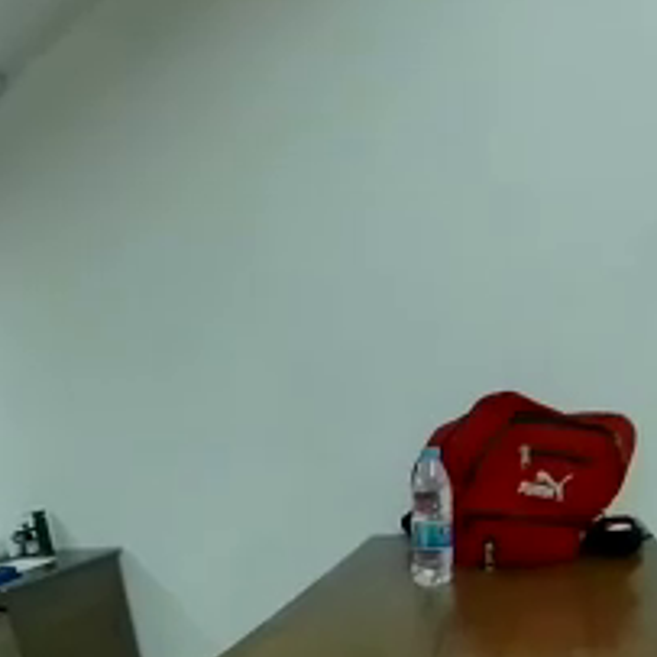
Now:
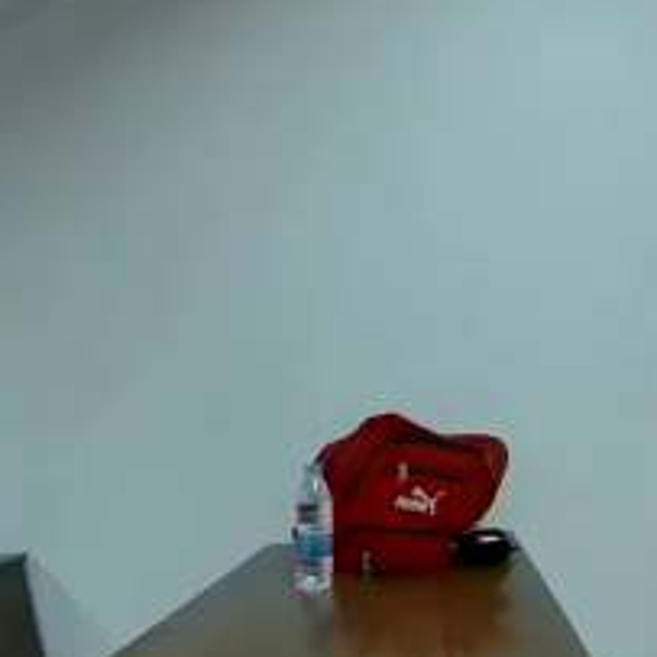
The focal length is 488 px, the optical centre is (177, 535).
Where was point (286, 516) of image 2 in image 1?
[397, 504]
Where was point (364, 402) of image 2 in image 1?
[475, 380]
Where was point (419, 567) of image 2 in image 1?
[545, 559]
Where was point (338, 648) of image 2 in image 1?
[463, 648]
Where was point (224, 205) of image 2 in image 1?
[312, 178]
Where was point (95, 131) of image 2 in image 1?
[169, 114]
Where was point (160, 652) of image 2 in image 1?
[271, 653]
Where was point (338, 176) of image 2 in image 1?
[431, 139]
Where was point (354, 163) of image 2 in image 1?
[447, 124]
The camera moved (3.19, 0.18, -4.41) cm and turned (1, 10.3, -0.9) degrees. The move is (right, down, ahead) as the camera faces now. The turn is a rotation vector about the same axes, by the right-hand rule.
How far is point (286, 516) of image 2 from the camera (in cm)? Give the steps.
In image 1: (397, 504)
Lens distortion: too large to triangulate
Depth by eye ≈ 120.6 cm
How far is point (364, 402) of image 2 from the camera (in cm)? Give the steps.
In image 1: (475, 380)
Lens distortion: too large to triangulate
Depth by eye ≈ 105.6 cm
